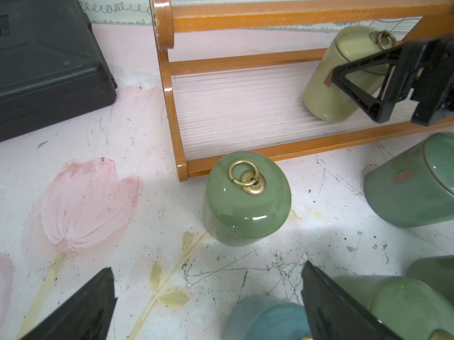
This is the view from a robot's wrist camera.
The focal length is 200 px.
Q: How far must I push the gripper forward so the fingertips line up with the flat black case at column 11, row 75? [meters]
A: 0.178 meters ahead.
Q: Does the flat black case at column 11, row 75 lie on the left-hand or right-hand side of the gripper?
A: Left, as far as I can tell.
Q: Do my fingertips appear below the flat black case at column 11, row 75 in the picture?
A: Yes.
